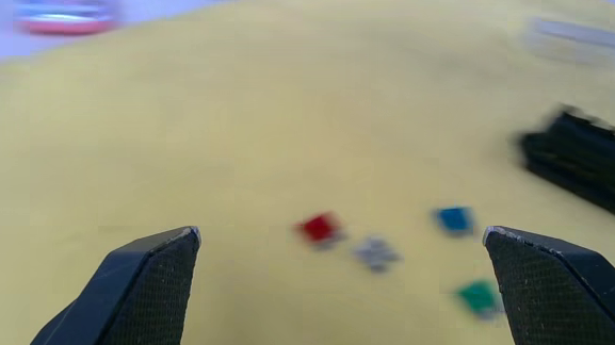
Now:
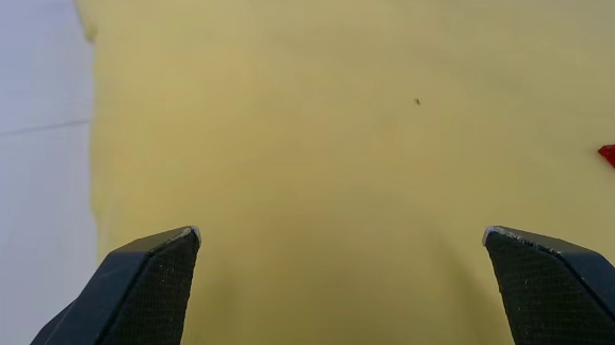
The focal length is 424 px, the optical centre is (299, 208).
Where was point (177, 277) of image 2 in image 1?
on the gripper
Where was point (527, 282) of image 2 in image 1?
on the gripper
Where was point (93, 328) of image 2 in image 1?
on the gripper
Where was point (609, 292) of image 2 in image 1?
on the gripper
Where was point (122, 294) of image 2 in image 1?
on the gripper
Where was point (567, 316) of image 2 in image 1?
on the gripper
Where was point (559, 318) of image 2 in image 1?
on the gripper
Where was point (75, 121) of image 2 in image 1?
out of view
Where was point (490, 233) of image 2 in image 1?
on the gripper
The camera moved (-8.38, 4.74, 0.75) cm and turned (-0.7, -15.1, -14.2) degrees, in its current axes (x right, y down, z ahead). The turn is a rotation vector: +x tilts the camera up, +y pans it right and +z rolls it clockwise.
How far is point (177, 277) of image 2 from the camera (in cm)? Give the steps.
In image 1: it moves with the camera, so can't triangulate
Depth: about 8.7 cm
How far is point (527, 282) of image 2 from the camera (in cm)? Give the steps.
In image 1: it moves with the camera, so can't triangulate
Depth: about 8.6 cm
